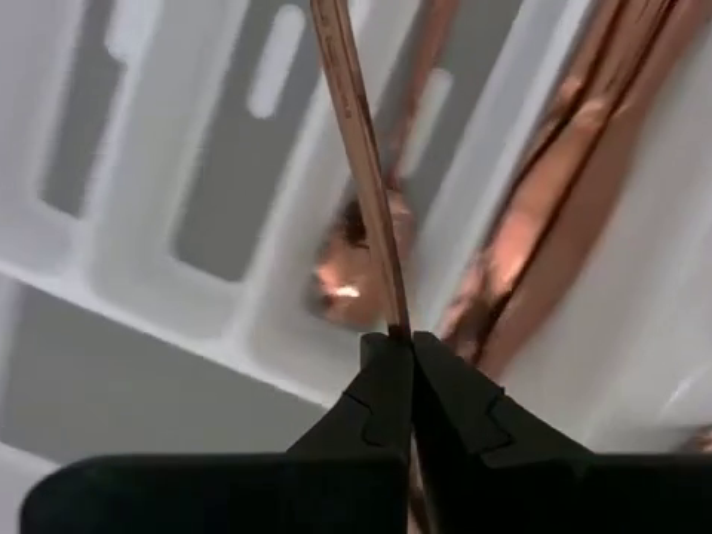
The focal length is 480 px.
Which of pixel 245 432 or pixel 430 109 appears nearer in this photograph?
pixel 430 109

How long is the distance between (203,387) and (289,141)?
0.12 meters

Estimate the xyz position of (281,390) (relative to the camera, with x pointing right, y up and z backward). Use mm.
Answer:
(-34, -56, -218)

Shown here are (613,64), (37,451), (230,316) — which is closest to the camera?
(613,64)

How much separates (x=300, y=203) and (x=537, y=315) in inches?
3.92

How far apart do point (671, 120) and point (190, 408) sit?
9.02 inches

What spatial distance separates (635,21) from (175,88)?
17.1 centimetres

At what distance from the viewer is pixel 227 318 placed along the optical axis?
19.7cm

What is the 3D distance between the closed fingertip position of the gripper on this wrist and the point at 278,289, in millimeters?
90

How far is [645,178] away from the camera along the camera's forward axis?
0.17m

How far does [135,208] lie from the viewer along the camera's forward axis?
0.21 meters

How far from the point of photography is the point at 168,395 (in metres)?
0.23

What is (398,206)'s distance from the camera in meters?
0.18

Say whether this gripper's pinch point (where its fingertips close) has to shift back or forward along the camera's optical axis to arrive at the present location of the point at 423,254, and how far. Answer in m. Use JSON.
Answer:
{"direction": "forward", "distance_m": 0.073}

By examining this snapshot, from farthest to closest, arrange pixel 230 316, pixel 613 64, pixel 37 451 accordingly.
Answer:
pixel 37 451 → pixel 230 316 → pixel 613 64

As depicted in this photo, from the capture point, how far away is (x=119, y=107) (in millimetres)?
200

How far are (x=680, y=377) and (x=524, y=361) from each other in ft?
0.25

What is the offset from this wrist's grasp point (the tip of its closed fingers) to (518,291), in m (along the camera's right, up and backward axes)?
(0.047, 0.011, -0.070)

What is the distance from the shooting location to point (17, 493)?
241 millimetres

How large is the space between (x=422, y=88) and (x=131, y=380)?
0.595 feet

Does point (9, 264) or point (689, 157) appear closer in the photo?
point (689, 157)

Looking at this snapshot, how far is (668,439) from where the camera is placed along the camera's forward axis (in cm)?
20.5

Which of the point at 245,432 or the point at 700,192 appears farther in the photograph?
the point at 245,432

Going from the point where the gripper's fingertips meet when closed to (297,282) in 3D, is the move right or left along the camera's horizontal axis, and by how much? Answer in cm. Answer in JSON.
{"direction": "left", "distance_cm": 3.6}

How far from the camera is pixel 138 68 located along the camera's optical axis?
196mm

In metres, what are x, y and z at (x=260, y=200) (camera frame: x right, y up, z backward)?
(-0.039, 0.027, -0.201)

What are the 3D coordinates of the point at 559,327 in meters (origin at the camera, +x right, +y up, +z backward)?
(0.077, -0.023, -0.178)
